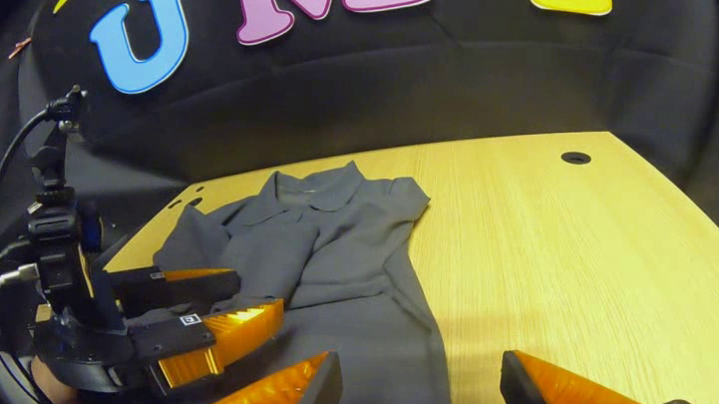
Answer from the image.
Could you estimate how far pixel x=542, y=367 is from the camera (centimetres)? About 10.0 cm.
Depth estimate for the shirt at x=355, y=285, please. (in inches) About 12.1 in.
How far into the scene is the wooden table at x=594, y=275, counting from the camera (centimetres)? About 23.6 cm.
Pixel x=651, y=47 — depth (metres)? About 0.349 m.
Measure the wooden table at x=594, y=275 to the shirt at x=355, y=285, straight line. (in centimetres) About 23.9 cm.
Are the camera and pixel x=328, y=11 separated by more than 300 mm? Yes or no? Yes.
